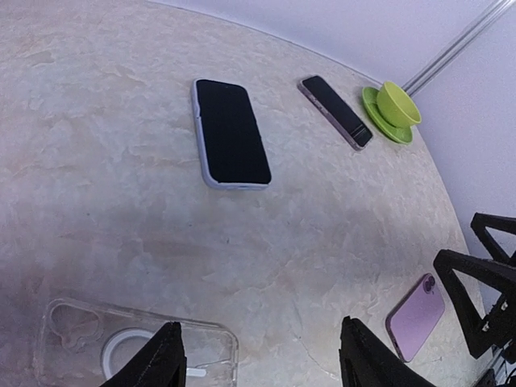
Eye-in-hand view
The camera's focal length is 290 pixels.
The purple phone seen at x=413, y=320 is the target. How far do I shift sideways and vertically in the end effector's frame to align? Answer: right by 20.3 centimetres, then down by 20.1 centimetres
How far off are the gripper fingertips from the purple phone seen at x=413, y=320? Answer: 32.0 centimetres
